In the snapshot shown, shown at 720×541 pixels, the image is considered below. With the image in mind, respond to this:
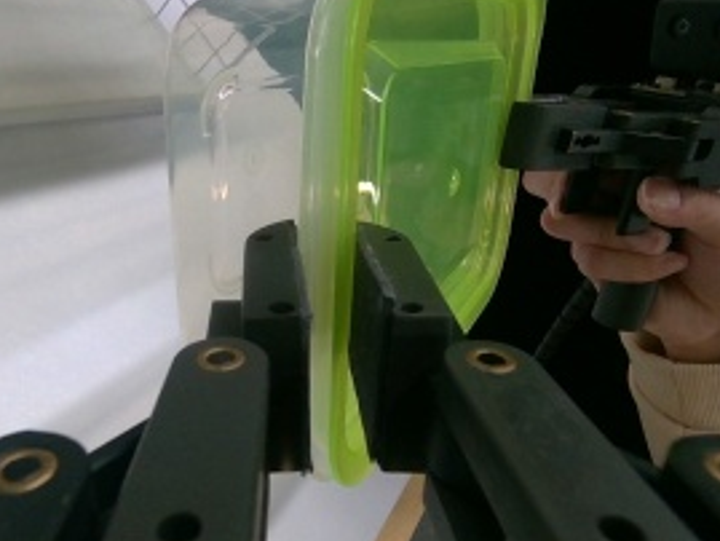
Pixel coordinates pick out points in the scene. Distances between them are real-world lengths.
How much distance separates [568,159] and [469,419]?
0.18m

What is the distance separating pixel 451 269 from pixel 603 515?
0.563 ft

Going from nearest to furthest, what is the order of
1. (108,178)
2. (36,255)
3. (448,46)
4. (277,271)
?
(277,271) < (448,46) < (36,255) < (108,178)

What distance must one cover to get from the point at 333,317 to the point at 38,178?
231mm

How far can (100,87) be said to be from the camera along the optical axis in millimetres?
336

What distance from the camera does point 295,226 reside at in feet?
0.38

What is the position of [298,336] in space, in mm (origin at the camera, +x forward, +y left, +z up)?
(82, 9, -9)

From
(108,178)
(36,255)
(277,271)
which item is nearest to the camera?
(277,271)

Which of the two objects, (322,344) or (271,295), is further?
(322,344)

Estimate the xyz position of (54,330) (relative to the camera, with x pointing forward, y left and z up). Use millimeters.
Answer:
(240, 134, -26)

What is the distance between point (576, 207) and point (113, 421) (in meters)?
0.23

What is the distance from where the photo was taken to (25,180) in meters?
0.27

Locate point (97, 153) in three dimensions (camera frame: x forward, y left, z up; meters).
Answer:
(0.312, 0.147, 0.066)

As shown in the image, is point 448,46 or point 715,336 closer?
point 448,46

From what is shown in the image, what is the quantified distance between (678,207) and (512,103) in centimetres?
8.6

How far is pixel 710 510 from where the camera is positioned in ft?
0.19

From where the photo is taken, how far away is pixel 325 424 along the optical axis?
0.12m

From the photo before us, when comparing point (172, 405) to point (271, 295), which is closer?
point (172, 405)

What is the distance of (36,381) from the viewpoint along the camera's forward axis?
0.22m

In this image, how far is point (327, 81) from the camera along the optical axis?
3.99 inches

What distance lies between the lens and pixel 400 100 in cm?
19.2

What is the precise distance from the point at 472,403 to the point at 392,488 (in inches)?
12.51

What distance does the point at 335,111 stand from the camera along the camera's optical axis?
0.335 ft
